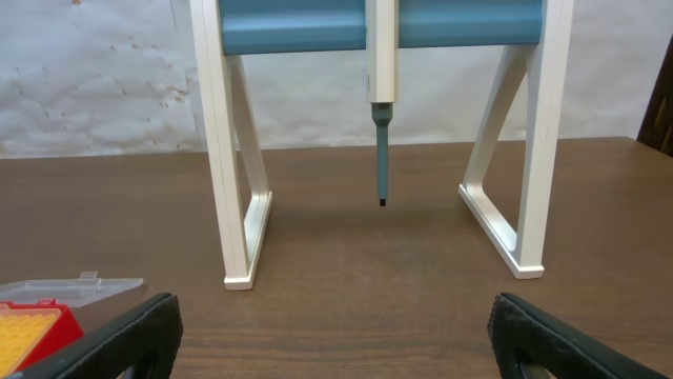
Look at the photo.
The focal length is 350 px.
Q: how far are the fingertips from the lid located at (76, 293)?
Around 35.1 centimeters to the lid located at (76, 293).
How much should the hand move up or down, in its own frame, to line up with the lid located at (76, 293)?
Go 16.9 centimeters down.
